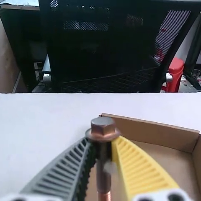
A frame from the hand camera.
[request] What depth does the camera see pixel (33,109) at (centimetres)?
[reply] 33.5 cm
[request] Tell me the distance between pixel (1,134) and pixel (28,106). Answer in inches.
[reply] 2.8 in
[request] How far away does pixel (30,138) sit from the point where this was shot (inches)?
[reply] 11.2 in
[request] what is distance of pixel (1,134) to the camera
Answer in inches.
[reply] 11.0 in
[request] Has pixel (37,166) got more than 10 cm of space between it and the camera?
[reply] Yes
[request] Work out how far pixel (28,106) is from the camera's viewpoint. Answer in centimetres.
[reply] 33.8 cm
